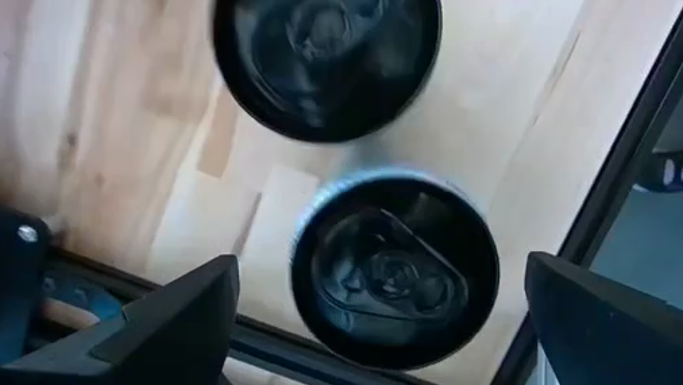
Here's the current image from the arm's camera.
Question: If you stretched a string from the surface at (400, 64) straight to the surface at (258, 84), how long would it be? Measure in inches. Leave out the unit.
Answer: 1.4

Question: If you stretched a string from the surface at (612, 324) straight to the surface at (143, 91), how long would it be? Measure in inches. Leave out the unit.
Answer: 10.5

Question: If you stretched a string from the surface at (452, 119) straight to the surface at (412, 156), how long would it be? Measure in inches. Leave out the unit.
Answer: 1.3

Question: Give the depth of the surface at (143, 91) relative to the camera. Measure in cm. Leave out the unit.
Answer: 26.5

